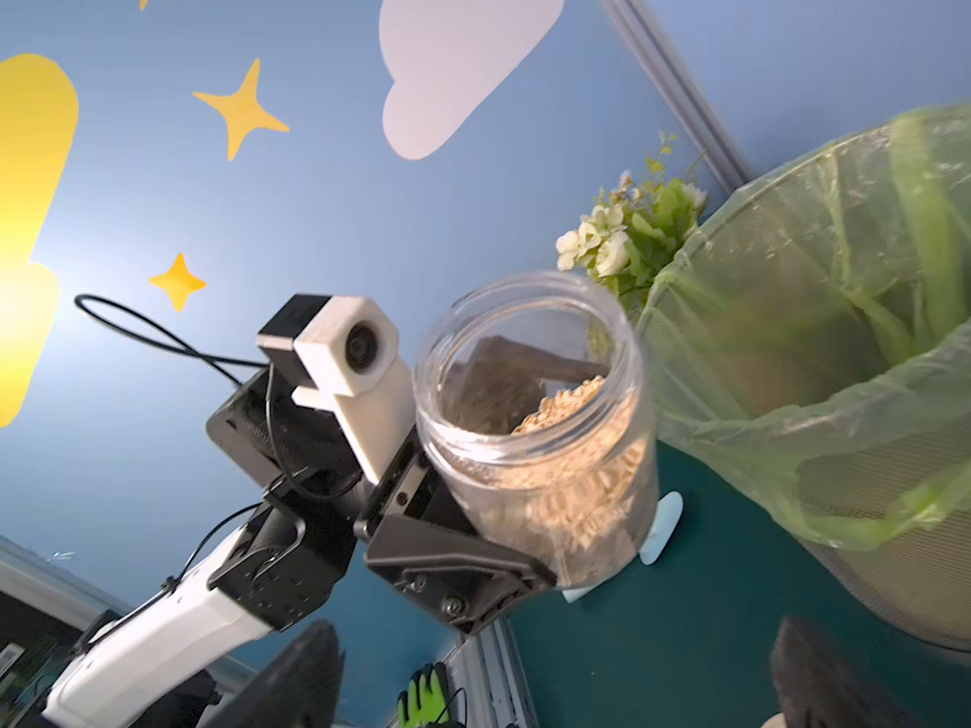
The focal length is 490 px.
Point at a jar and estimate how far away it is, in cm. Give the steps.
Location: (556, 491)
Edge pixels: (511, 277), (564, 588)
Size in the image = sqrt((564 - 511)^2 + (588 - 277)^2) = 315 px
Physical size: about 11.4 cm
Distance from the camera = focal length * physical size / size in the image = 490 * 11.4 / 315 = 17.7 cm
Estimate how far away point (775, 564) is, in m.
0.507
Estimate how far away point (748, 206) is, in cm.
42.0
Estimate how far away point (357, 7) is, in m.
0.578
